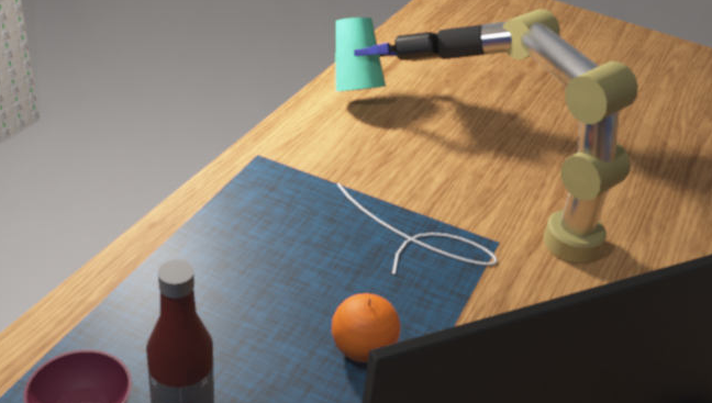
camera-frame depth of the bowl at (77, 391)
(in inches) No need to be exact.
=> 37
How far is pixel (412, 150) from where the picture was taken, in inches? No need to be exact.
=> 53
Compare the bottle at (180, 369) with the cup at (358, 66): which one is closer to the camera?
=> bottle
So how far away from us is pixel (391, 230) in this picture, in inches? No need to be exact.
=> 47
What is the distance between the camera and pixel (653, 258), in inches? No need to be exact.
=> 47
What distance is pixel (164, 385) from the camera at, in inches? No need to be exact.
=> 32
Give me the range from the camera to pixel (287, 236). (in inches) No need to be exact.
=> 45
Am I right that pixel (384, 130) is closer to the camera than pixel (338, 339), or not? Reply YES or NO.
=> NO.
